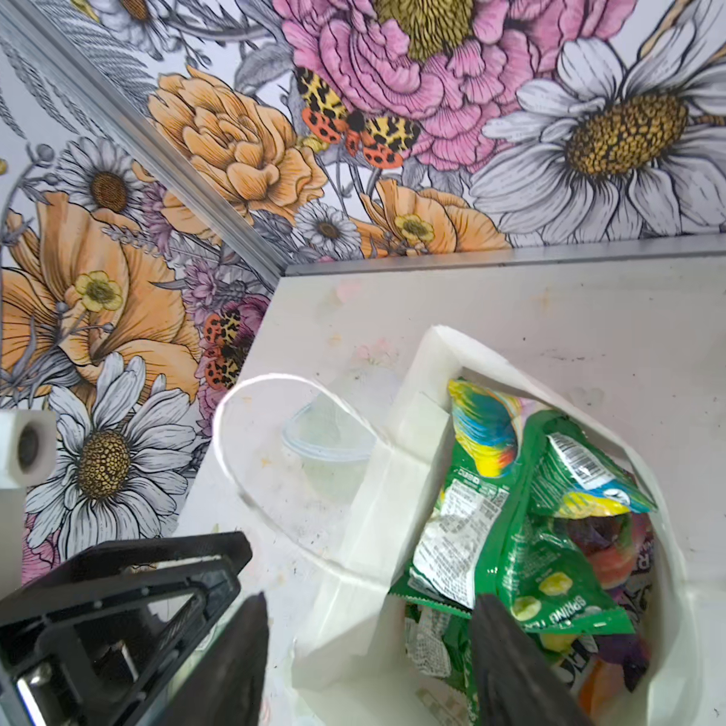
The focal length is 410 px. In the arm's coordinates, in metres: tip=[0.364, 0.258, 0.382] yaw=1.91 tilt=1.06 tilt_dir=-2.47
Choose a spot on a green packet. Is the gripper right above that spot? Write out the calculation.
Green packet: pixel (490, 546)
Where the gripper would land: (564, 621)
Error right in the picture: about -0.001 m
Error up in the picture: about 0.032 m
Picture right, in the arm's axes = (cos(yaw), sin(yaw)) = (cos(1.91), sin(1.91)) = (-0.333, 0.943)
Picture up, in the arm's axes = (-sin(yaw), cos(yaw)) = (-0.943, -0.333)
Move = error right * picture right + error up * picture up = -0.001 * (-0.333, 0.943) + 0.032 * (-0.943, -0.333) = (-0.030, -0.012) m
Target = tip + move = (0.364, 0.258) + (-0.030, -0.012) = (0.334, 0.246) m
Distance to move = sqrt((-0.030)^2 + (-0.012)^2) = 0.032 m
Lined up (within 0.02 m)? 0.032 >= 0.02, so no
